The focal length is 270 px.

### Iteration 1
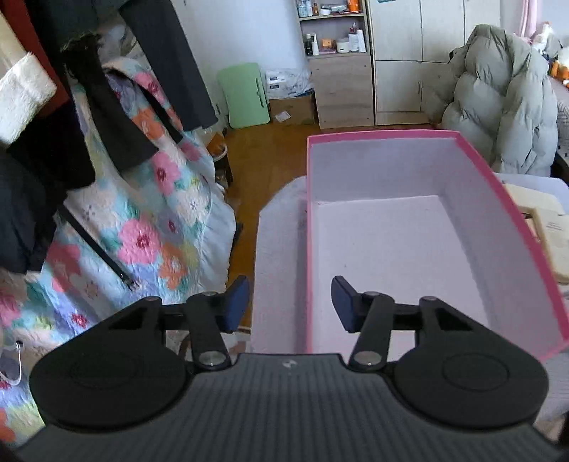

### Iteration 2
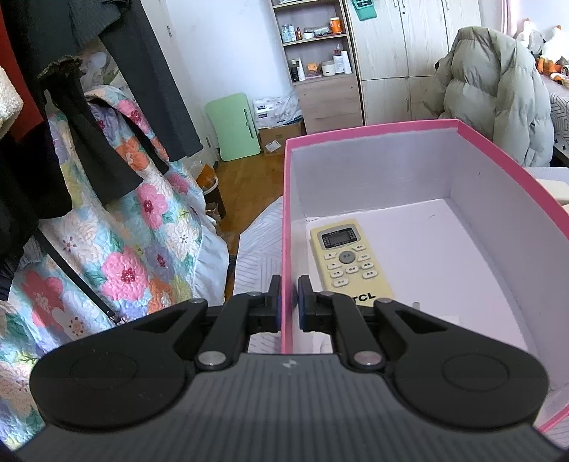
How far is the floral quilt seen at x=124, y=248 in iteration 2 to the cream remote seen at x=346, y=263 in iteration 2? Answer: Around 0.613 meters.

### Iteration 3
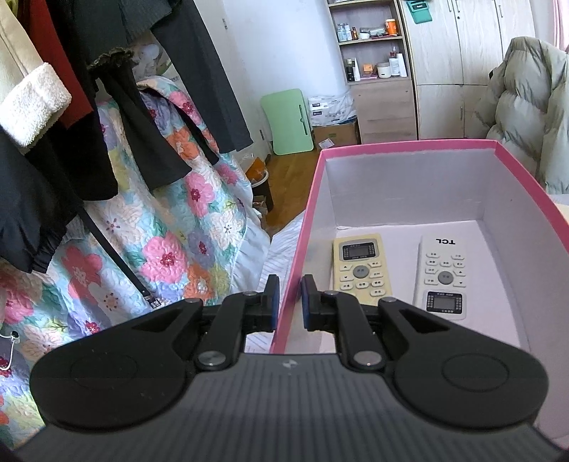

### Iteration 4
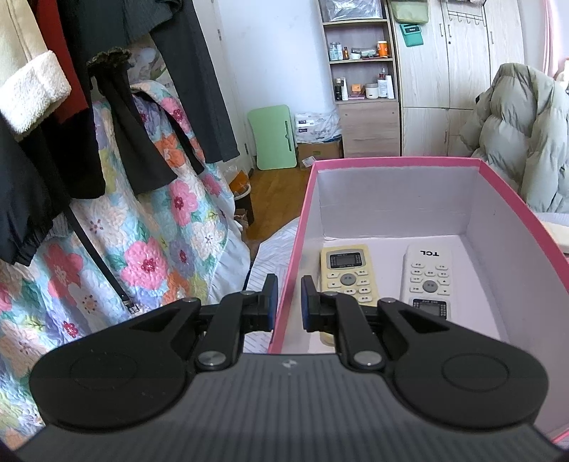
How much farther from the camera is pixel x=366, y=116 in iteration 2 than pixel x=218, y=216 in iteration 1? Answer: 0.693 meters.
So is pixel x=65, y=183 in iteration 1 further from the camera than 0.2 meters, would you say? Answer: Yes.
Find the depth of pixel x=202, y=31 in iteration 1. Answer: Around 1.747 meters.
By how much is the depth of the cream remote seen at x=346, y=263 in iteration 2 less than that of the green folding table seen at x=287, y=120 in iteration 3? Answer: 2.036 meters.
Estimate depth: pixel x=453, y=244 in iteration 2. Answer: Around 0.246 meters.
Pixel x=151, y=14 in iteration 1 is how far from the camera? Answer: Around 0.541 meters.
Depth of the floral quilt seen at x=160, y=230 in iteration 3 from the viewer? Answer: Around 0.667 meters.
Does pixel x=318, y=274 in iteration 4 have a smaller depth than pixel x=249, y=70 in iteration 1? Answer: Yes.
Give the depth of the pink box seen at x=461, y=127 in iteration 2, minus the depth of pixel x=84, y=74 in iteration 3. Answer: -0.111 meters.
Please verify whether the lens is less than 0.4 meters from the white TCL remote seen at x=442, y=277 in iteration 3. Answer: Yes.
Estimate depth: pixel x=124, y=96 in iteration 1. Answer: Around 0.703 meters.
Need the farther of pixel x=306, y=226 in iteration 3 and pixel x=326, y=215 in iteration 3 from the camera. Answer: Pixel x=326, y=215 in iteration 3.
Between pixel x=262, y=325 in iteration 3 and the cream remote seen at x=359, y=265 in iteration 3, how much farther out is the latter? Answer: Around 0.161 meters.
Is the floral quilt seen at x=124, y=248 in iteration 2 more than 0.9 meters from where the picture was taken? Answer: No.
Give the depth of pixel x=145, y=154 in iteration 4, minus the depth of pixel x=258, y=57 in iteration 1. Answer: -1.192 meters.
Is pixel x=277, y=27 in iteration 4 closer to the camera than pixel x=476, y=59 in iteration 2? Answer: No.
